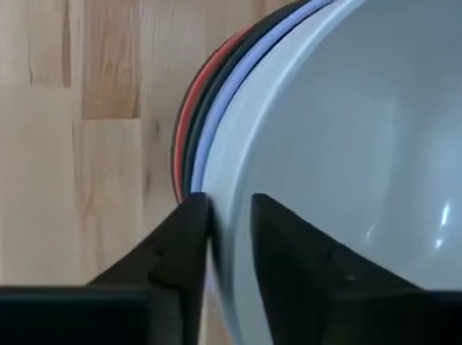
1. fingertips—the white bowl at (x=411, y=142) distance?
102 mm
